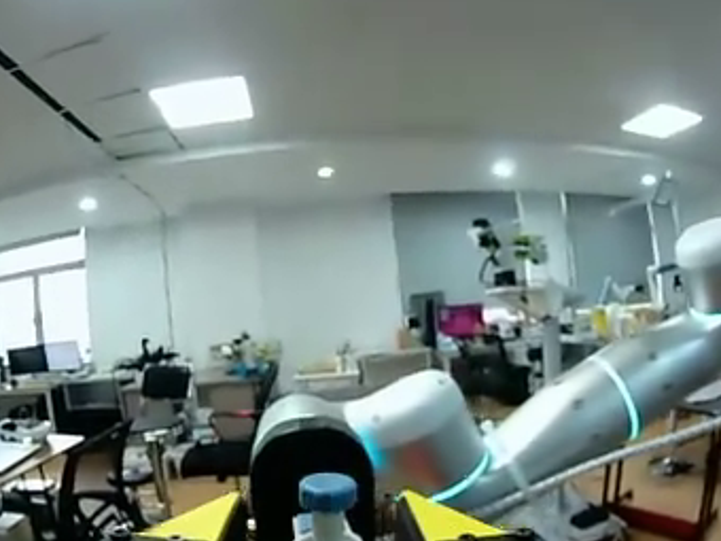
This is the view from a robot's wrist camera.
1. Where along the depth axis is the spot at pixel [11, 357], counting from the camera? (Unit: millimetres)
4196 mm
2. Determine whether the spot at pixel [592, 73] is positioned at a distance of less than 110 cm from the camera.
Nope
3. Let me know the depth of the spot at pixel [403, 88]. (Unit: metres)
2.897 m
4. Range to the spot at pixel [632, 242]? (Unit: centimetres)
568.8 cm
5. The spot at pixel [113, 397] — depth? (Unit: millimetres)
4302 mm
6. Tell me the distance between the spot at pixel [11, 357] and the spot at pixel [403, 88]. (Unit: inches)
204.4 in
